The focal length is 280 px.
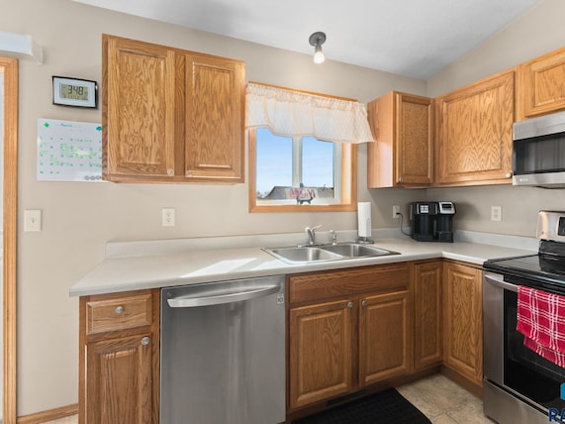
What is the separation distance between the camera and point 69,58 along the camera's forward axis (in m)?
1.67

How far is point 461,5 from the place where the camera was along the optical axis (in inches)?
78.7

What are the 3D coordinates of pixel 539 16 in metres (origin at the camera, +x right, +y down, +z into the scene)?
(1.82, -1.39, 2.05)

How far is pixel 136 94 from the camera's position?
5.01ft

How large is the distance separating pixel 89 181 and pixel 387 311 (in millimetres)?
2057

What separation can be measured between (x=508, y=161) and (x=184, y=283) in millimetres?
2179

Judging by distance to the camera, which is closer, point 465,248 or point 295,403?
point 295,403

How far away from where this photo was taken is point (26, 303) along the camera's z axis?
5.29 feet

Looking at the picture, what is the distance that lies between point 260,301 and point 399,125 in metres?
1.80

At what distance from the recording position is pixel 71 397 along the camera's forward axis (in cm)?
169

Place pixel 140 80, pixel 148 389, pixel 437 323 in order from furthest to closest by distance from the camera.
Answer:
pixel 437 323
pixel 140 80
pixel 148 389

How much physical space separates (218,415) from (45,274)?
129 centimetres

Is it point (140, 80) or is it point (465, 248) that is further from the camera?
point (465, 248)

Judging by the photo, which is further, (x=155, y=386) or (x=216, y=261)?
(x=216, y=261)

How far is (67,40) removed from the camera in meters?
1.66

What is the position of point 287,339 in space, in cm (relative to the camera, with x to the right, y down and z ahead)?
(3, 70, 157)

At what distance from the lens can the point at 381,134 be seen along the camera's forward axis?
2432 millimetres

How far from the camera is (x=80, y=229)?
1.72m

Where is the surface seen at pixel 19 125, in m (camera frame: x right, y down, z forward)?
(-1.51, -0.50, 1.59)

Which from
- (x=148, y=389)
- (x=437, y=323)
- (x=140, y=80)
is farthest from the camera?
(x=437, y=323)

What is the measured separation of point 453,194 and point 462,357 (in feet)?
4.56

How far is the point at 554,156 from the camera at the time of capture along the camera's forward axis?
5.44 ft

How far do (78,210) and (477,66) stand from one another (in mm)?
3219
